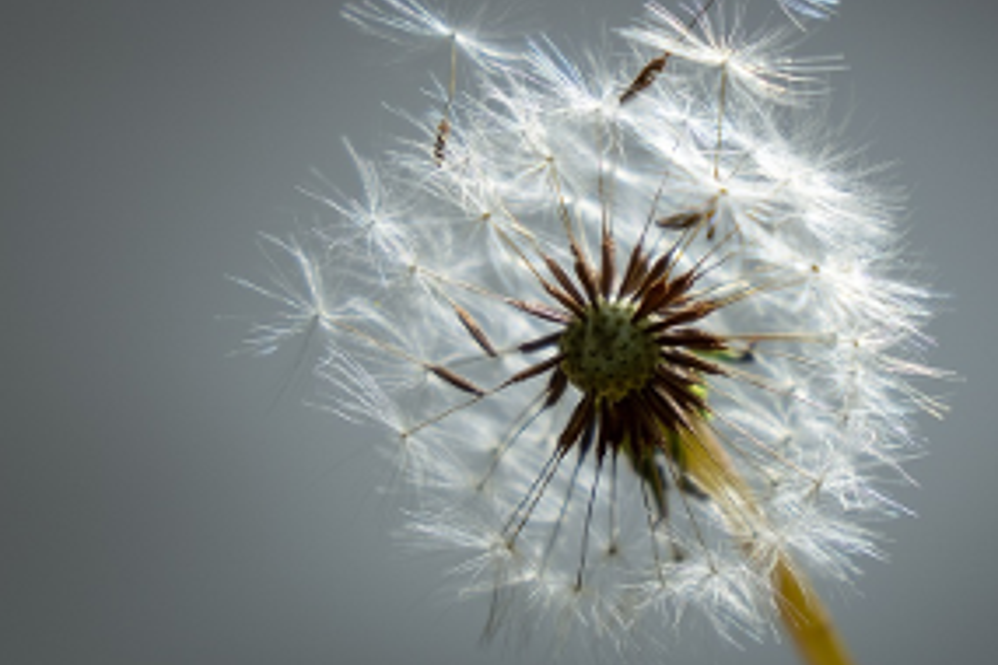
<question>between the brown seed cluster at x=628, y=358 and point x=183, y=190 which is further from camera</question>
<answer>Point x=183, y=190 sits farther back.</answer>
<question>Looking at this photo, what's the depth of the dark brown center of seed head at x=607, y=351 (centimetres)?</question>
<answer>I'd estimate 8.4 centimetres.</answer>
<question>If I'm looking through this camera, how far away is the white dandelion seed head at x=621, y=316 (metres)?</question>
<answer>It's 0.085 metres away.</answer>
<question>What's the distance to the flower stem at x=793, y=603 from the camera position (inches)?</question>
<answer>Roughly 3.4 inches.</answer>
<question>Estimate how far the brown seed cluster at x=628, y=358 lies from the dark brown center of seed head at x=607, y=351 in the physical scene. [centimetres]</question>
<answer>I get 0.1 centimetres.</answer>
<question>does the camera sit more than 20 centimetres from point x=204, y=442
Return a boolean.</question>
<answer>False</answer>
